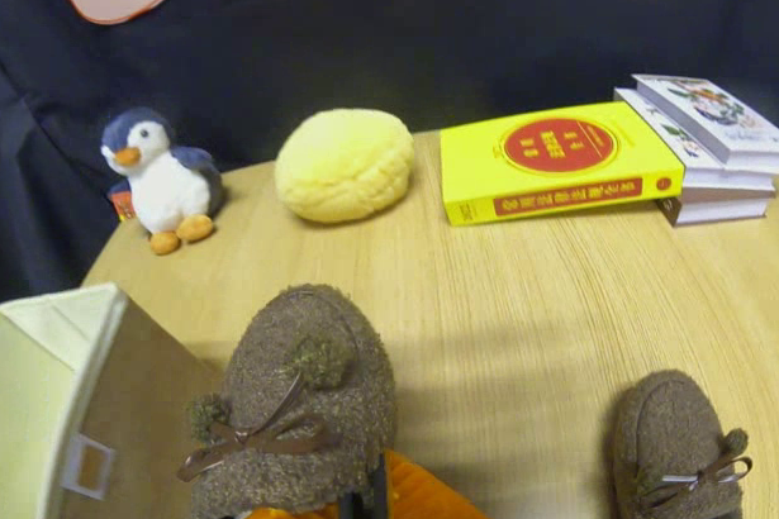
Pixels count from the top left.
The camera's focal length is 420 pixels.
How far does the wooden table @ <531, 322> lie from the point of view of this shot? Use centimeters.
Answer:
33.4 cm.
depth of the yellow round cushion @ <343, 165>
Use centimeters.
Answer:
41.7 cm.
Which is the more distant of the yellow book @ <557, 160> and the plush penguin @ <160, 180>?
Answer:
The plush penguin.
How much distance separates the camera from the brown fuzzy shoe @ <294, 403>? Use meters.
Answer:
0.126 m.
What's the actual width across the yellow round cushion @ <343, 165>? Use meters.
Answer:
0.156 m.
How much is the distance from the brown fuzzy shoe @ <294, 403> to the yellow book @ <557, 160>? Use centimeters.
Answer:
39.9 cm.
